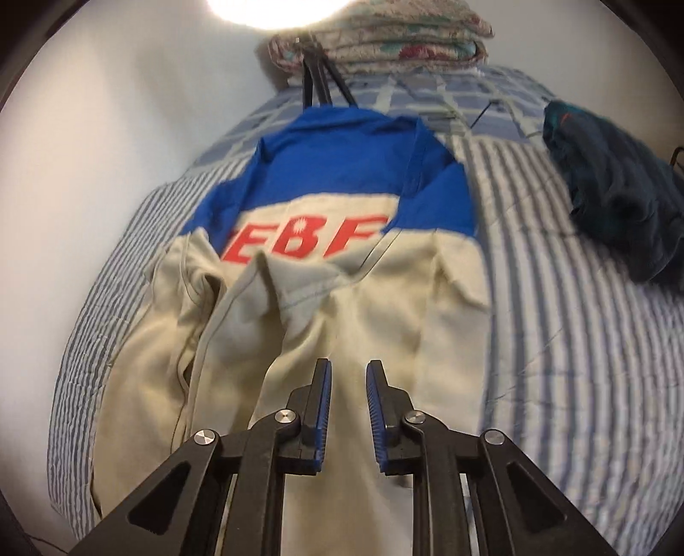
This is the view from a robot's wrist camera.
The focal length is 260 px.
Estimate how far from the lens the surface at (486, 265) is. Measure in millimetres. Return JSON.

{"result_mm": 182}

I need to know which is nearer the camera, the surface at (397, 403) or the surface at (319, 173). Return JSON.

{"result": "surface at (397, 403)"}

please estimate depth for the surface at (281, 471)
Measure in millimetres. Return JSON.

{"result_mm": 60}

